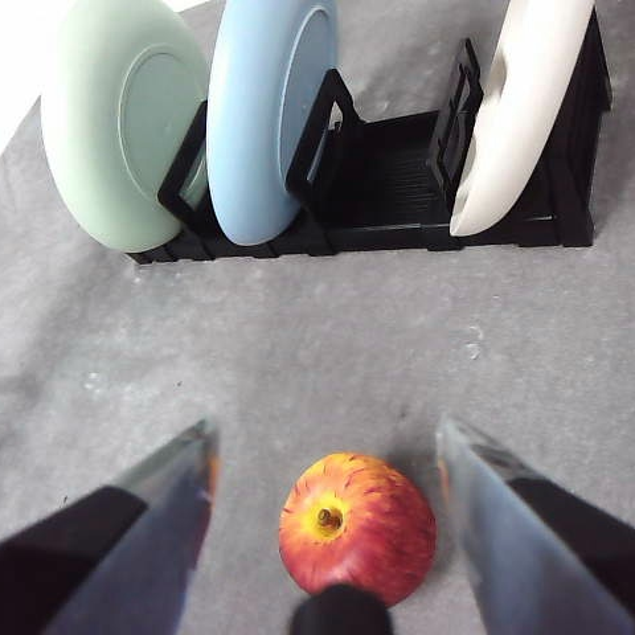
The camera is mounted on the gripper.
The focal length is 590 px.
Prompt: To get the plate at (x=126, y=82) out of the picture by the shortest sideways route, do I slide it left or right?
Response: left

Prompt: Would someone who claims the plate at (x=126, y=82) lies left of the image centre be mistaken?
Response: no

